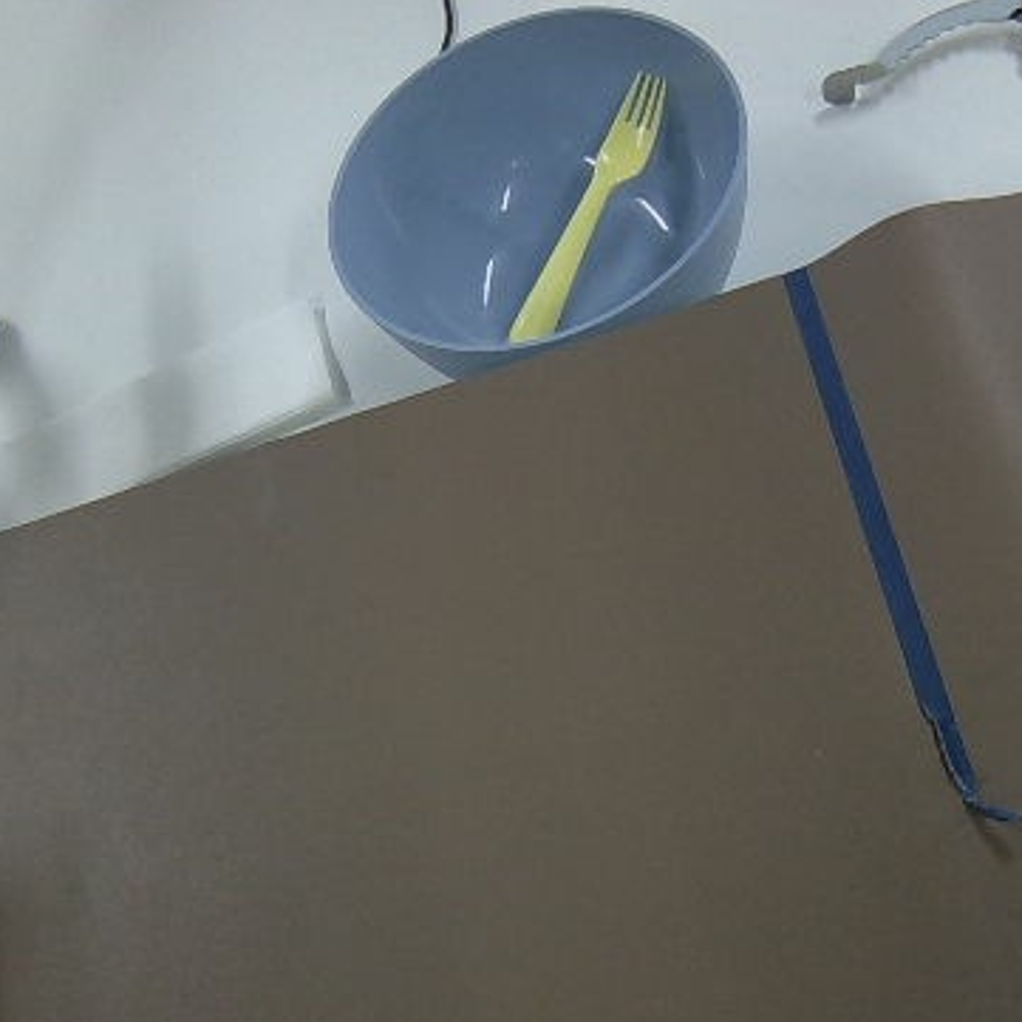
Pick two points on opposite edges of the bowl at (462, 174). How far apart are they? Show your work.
True size ≈ 19.3 cm
Opposite edges: (331, 252), (742, 115)
Apparent size = √((742 − 331)² + (252 − 115)²) = 433 px
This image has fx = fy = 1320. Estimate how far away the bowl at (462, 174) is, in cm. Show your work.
Distance = focal length × true size ÷ apparent size = 1320 × 19.3 ÷ 433 = 58.8 cm
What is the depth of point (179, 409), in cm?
70.8
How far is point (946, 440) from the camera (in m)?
0.474
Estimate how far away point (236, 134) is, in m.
0.788
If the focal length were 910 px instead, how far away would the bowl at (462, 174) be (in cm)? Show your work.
Distance = focal length × true size ÷ apparent size = 910 × 19.3 ÷ 433 = 40.6 cm
